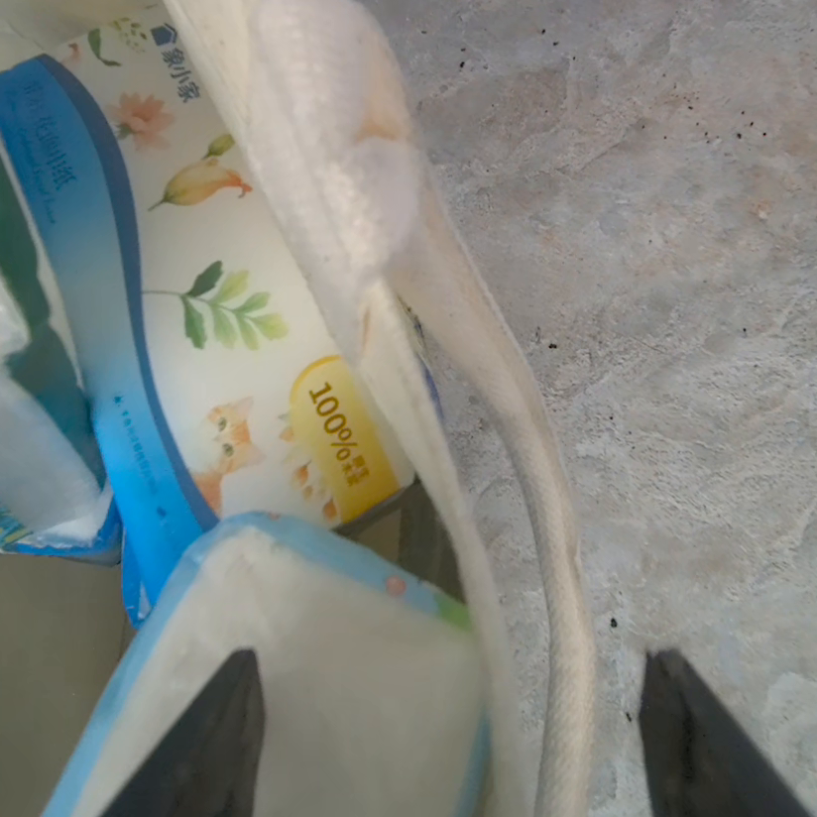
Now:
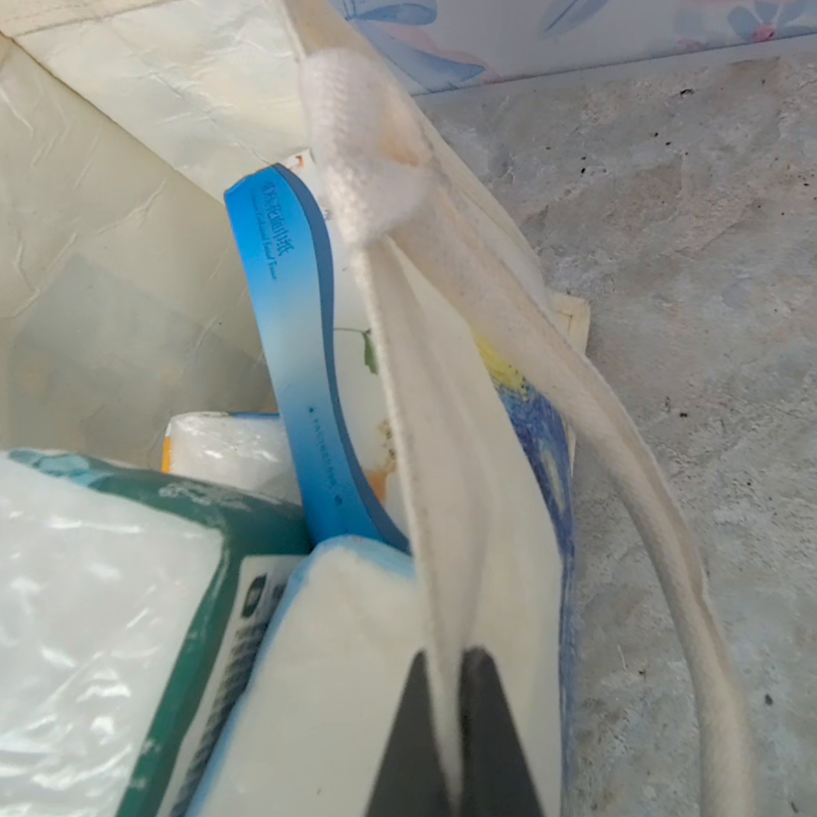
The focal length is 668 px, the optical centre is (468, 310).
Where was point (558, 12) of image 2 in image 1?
out of view
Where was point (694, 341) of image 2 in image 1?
[568, 268]
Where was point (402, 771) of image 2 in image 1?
on the gripper
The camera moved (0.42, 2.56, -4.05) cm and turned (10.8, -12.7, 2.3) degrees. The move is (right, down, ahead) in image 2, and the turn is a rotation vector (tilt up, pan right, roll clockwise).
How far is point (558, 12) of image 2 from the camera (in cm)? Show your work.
In image 1: out of view, so can't triangulate
Depth by eye ≈ 46.7 cm
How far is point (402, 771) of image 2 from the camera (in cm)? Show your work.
In image 1: it moves with the camera, so can't triangulate
Depth by eye ≈ 7.0 cm
